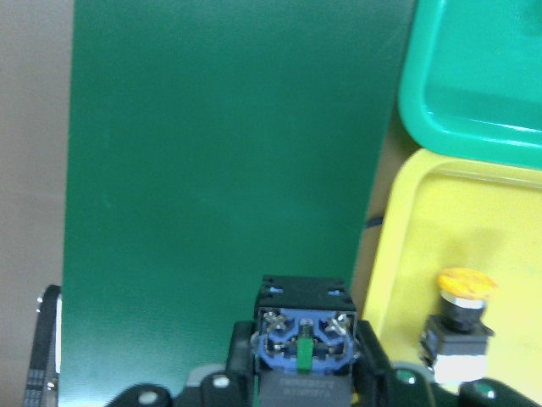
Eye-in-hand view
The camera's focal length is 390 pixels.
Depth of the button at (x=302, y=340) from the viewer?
About 13.3 cm
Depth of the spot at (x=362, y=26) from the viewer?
About 17.6 cm
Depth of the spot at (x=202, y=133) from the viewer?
About 18.4 cm
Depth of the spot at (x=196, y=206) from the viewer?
About 19.2 cm
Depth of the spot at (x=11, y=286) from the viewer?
About 27.4 cm
